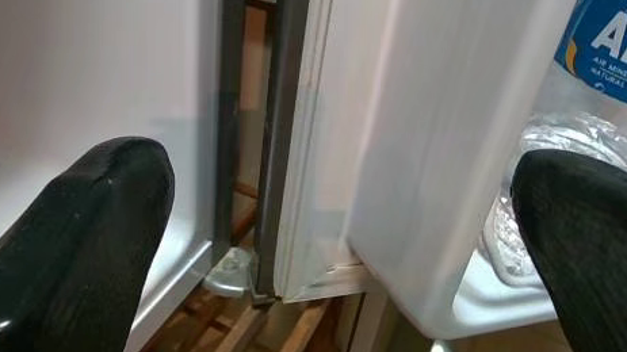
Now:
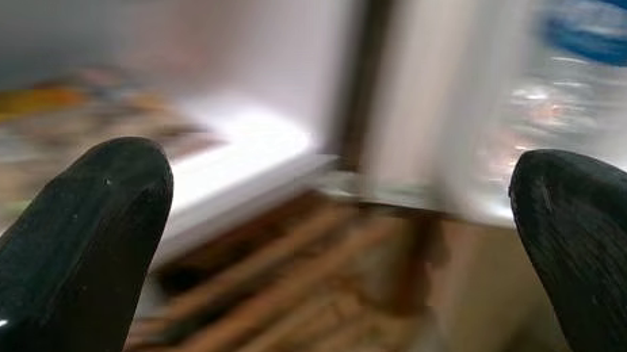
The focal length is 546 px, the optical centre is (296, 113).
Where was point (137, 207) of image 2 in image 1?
on the gripper
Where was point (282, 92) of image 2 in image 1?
hidden
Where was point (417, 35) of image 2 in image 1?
[335, 74]
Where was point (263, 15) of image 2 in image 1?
[75, 58]
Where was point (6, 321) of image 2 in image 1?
on the gripper
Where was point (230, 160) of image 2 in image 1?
hidden
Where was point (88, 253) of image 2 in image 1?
on the gripper
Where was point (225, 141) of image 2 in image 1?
hidden
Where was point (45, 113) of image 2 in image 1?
out of view
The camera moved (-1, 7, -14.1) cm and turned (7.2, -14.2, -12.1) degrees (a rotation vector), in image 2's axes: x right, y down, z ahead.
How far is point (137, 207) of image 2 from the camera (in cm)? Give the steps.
Match in image 1: it moves with the camera, so can't triangulate
Estimated depth ≈ 8.2 cm
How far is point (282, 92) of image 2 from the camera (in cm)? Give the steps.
Match in image 1: hidden, so can't triangulate
Estimated depth ≈ 43.4 cm
